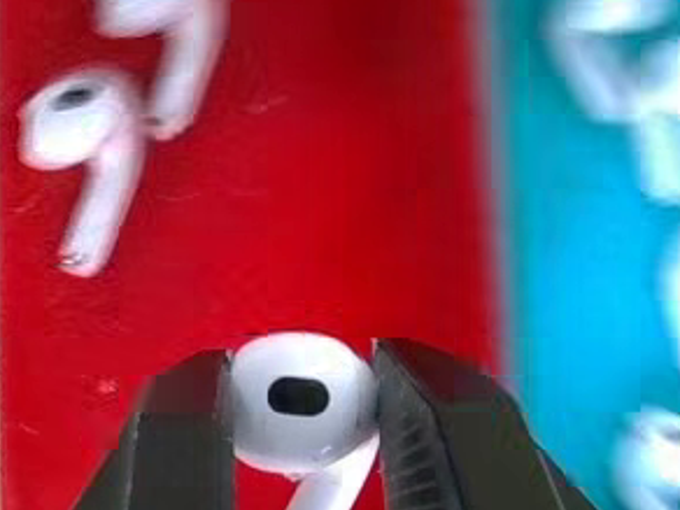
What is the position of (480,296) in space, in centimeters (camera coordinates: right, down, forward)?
(2.5, 0.8, 16.9)

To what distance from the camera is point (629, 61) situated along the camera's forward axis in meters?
0.189

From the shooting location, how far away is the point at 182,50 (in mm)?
160

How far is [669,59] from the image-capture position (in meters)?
0.189

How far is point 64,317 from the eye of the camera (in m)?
0.154

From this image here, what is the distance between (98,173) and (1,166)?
0.060 feet

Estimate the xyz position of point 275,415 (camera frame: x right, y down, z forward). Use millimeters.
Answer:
(-7, 17, 98)

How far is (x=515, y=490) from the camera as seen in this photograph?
70 millimetres

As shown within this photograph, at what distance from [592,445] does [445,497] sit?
4.42 inches

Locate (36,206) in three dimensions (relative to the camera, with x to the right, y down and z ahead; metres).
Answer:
(-0.053, -0.009, 0.156)

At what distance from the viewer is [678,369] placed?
7.21 inches

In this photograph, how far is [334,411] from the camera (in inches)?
3.91

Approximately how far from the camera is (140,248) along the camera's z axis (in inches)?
6.26

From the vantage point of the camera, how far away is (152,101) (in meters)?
0.158

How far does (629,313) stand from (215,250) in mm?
81

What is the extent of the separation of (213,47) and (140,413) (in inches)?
3.99

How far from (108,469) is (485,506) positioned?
0.030m
